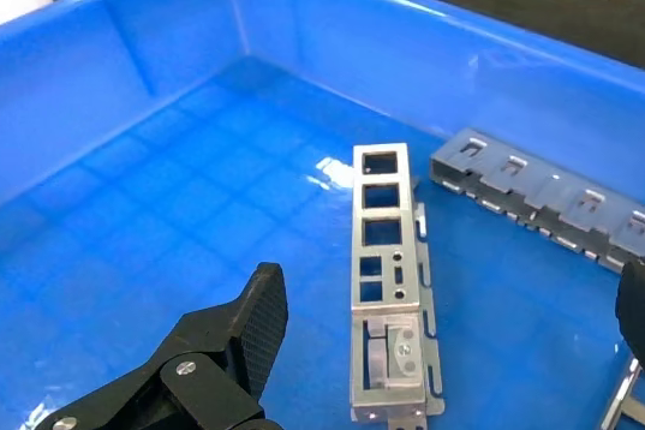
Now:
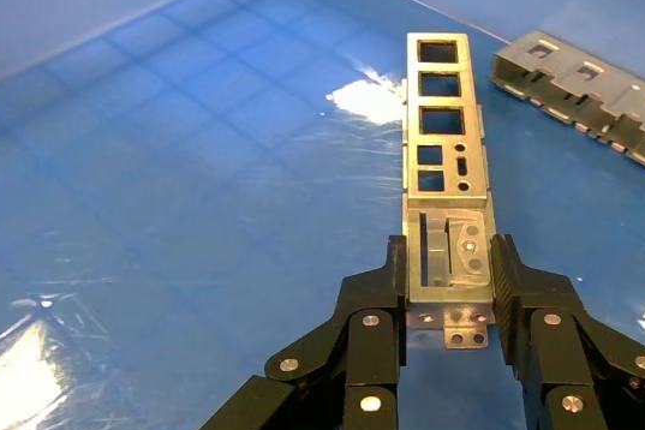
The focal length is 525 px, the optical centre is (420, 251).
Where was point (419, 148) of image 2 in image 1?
[362, 260]
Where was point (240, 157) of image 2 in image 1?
[209, 272]
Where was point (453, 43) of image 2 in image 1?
[394, 154]
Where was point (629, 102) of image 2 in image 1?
[549, 193]
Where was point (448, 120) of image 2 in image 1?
[388, 230]
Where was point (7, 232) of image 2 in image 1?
[1, 364]
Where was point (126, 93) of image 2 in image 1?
[102, 217]
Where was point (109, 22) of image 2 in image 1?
[83, 148]
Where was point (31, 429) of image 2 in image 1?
out of view
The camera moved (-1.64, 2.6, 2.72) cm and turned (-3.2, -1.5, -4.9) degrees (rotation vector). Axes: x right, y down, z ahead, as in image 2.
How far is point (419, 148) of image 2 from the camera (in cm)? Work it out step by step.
In image 1: (362, 260)
Lens distortion: small
With the camera's turn undone = (362, 260) rotated by (3.2, 1.5, 4.9) degrees = (377, 226)
Parallax in y = 226 − 148 = 78 px
Pixels from centre = 226 − 251 = -25 px
Depth = (focal length × move down − pixels from centre × move ahead) ÷ parallax = (525 × 2.6 − (-25) × 2.72) ÷ 78 = (1365 − (-68)) ÷ 78 = 1433 ÷ 78 = 18.4 cm
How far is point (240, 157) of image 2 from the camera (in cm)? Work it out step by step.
In image 1: (209, 272)
Lens distortion: small
With the camera's turn undone = (209, 272) rotated by (3.2, 1.5, 4.9) degrees = (225, 225)
Parallax in y = 225 − 157 = 68 px
Pixels from centre = 225 − 251 = -26 px
Depth = (focal length × move down − pixels from centre × move ahead) ÷ parallax = (525 × 2.6 − (-26) × 2.72) ÷ 68 = (1365 − (-70.72)) ÷ 68 = 1435.72 ÷ 68 = 21.1 cm
